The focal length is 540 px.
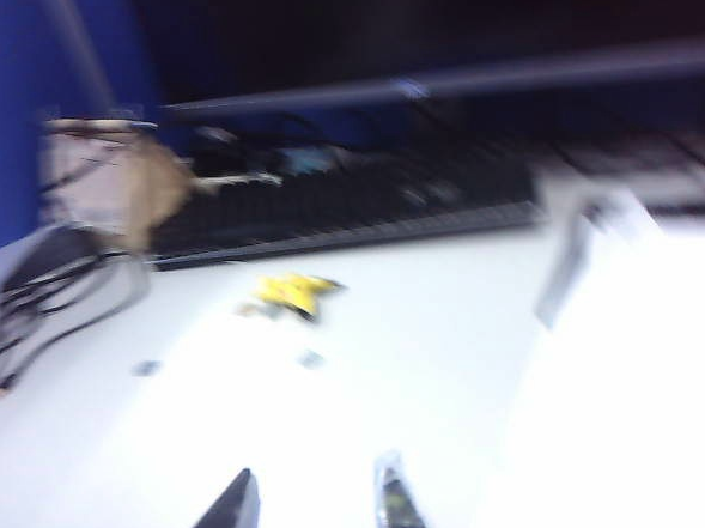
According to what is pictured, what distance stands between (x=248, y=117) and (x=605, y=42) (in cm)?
43.3

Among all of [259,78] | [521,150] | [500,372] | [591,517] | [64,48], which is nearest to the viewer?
[591,517]

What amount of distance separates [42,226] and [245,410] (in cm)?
49.5

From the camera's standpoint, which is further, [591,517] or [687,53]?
[687,53]

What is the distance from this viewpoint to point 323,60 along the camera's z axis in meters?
0.56

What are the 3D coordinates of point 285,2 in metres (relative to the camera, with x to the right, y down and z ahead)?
(-0.066, -0.256, 0.538)

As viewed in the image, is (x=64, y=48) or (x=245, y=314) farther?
(x=64, y=48)

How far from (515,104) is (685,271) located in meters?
0.28

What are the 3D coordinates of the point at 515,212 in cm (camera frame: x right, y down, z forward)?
(15.5, -4.9, 51.4)

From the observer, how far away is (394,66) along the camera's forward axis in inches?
21.45

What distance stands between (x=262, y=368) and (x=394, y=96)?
12.06 inches

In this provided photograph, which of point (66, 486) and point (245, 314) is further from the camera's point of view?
point (245, 314)

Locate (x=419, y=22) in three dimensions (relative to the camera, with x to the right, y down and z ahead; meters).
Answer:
(0.063, -0.227, 0.512)

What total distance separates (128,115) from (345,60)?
31.6cm

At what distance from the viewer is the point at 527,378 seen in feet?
1.24

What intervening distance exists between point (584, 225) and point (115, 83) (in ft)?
2.03

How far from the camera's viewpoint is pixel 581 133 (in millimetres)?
637

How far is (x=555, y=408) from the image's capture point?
354 mm

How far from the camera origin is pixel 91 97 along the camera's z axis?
0.75 metres

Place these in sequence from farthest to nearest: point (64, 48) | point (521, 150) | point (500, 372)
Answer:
1. point (64, 48)
2. point (521, 150)
3. point (500, 372)

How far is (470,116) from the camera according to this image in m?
0.64

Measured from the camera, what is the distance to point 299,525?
0.33 metres

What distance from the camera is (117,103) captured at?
0.75 meters
